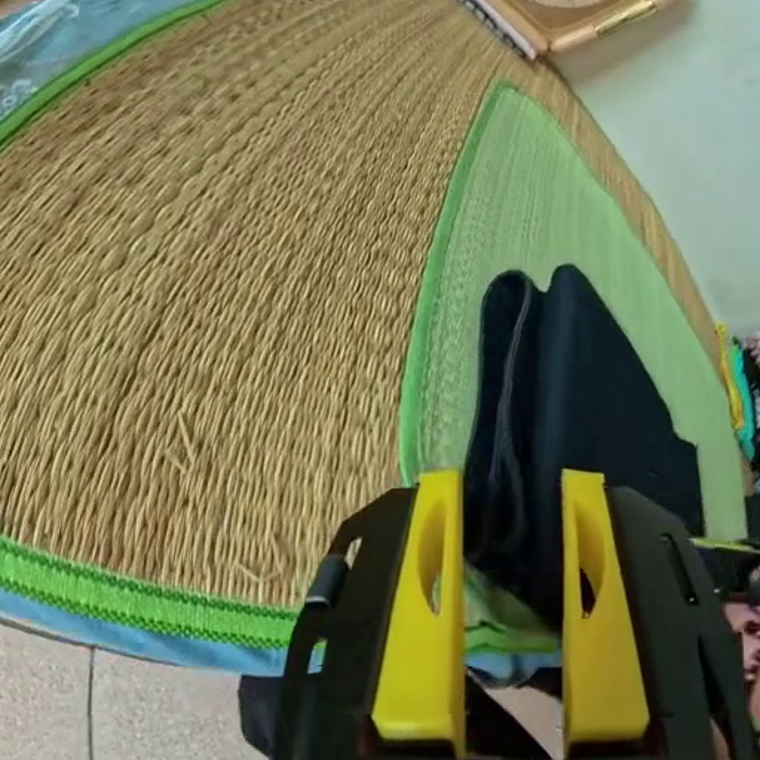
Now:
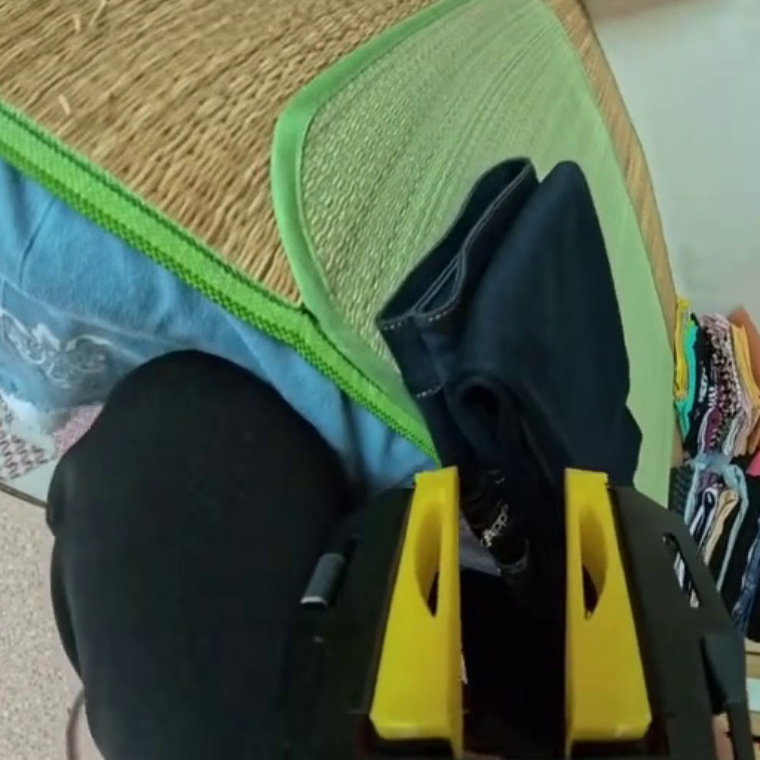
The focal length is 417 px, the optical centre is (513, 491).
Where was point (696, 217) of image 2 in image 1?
[717, 250]
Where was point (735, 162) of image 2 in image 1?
[742, 190]
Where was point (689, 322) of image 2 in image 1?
[733, 348]
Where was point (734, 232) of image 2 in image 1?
[756, 255]
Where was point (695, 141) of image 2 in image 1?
[699, 180]
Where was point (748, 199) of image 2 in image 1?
out of view
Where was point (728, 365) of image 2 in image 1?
out of view
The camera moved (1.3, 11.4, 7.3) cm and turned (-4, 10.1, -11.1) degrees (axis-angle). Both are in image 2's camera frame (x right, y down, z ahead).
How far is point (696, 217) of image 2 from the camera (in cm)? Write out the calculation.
In image 1: (717, 250)
Lens distortion: too large to triangulate
Estimated depth ≈ 88.6 cm
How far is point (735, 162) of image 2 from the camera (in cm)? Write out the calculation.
In image 1: (742, 190)
Lens distortion: too large to triangulate
Estimated depth ≈ 70.5 cm
